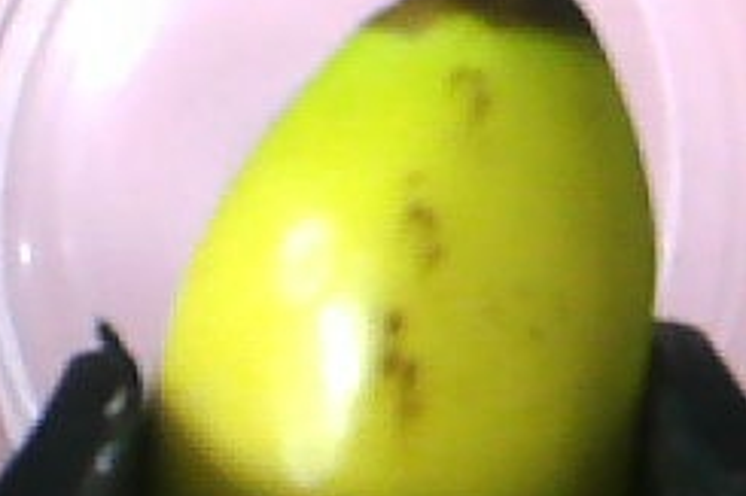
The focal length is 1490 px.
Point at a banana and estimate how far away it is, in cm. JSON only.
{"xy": [409, 354], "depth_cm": 8.4}
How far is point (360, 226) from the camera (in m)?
0.09
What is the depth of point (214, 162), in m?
0.27
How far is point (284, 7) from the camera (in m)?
0.27
